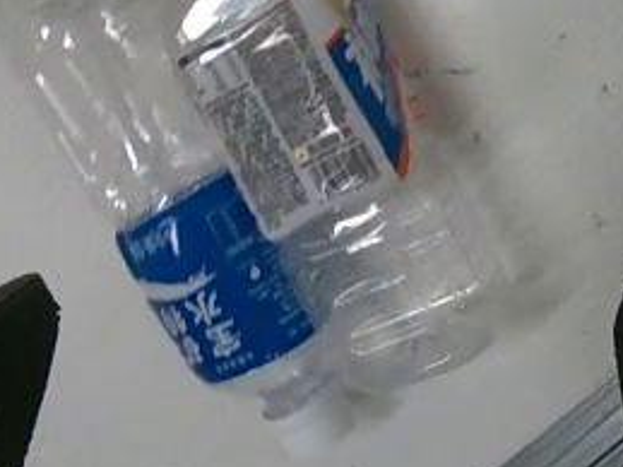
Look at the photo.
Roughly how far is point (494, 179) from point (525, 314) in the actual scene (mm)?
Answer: 57 millimeters
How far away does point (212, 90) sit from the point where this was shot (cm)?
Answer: 31.9 centimeters
